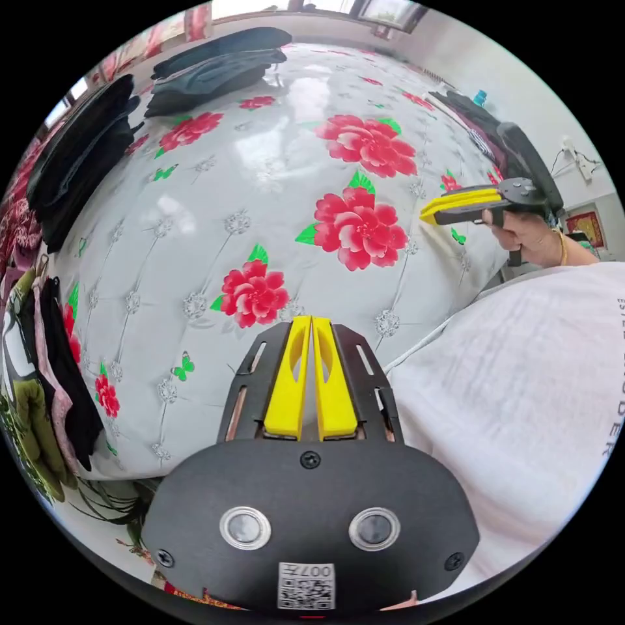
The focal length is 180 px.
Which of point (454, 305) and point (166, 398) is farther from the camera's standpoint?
point (454, 305)

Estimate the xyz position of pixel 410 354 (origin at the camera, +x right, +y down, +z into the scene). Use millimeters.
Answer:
(118, 45, 204)

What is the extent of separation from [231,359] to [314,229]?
176mm

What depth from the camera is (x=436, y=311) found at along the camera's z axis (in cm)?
21.1

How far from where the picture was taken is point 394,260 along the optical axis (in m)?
0.210

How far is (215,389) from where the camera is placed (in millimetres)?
180

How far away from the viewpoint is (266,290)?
194 millimetres

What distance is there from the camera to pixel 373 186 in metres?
0.214

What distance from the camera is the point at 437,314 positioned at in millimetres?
211

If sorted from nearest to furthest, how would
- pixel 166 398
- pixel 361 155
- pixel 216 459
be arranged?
pixel 216 459
pixel 166 398
pixel 361 155

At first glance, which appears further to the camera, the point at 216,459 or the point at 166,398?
the point at 166,398

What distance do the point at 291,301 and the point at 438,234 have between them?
0.236 metres

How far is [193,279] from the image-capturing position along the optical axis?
0.185 meters

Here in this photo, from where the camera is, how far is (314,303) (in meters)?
0.197

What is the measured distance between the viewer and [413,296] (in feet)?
0.683

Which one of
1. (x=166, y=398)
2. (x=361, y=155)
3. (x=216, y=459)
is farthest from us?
(x=361, y=155)

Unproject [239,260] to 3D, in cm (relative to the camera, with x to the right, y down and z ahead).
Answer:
(-8.3, -6.4, 19.2)

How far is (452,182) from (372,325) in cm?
34.1

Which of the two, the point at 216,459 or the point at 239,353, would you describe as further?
the point at 239,353

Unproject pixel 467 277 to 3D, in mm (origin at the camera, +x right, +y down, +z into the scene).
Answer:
(237, -63, 221)

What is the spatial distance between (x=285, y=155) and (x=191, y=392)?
1.112ft

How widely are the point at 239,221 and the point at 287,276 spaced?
9.3cm

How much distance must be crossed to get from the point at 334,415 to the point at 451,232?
1.033 ft
